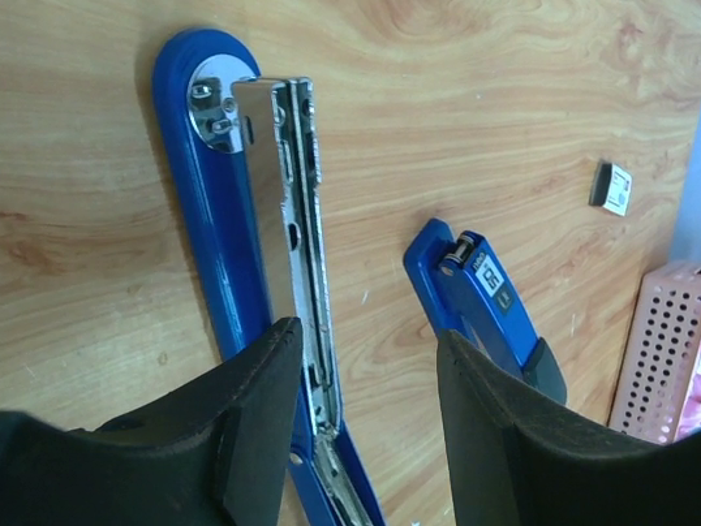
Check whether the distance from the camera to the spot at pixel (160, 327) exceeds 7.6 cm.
yes
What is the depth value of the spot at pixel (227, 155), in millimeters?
approximately 157 mm
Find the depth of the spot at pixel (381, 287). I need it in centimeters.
approximately 24.8 cm
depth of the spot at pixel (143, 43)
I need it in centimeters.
approximately 14.3 cm
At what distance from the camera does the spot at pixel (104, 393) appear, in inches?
approximately 6.2 in
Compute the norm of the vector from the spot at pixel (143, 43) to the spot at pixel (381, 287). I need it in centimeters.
approximately 14.6 cm
